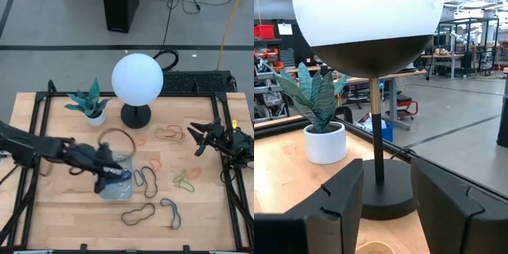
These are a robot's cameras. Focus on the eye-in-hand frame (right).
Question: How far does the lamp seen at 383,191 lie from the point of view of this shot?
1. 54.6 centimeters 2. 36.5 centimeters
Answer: 2.

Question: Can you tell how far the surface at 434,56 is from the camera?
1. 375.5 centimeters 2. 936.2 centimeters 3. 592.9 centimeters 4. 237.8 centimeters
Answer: 3.

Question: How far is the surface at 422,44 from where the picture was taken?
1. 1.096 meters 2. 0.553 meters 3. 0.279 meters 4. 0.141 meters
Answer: 3.

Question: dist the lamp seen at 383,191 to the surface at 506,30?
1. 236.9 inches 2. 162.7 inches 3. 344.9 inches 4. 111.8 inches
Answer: 1.

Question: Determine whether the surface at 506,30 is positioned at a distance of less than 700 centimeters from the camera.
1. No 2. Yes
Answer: 2.

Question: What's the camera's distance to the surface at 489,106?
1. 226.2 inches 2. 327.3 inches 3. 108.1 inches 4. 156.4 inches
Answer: 4.

